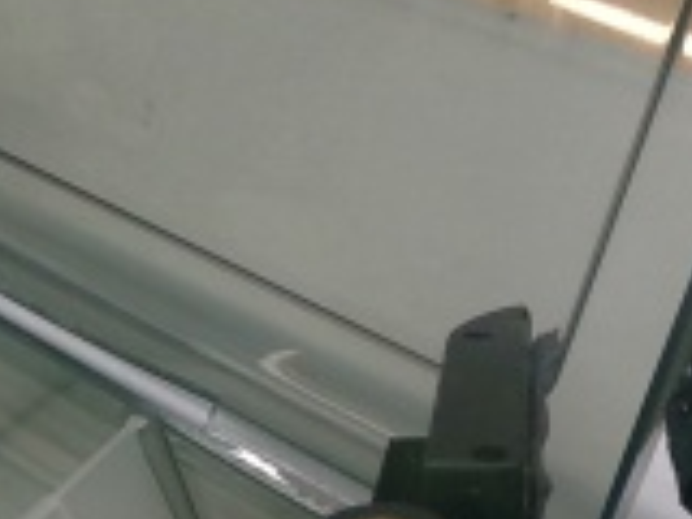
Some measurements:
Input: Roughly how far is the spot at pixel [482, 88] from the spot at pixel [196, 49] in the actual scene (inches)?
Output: 1.6 in
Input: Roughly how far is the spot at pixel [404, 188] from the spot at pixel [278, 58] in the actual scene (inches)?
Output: 0.9 in
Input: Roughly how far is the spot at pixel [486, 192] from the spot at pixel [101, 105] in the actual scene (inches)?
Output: 2.3 in
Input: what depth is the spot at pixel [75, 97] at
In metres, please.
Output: 0.140 m
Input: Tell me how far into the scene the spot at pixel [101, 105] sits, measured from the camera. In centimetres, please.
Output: 13.8 cm
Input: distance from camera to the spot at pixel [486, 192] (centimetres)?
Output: 11.1 cm
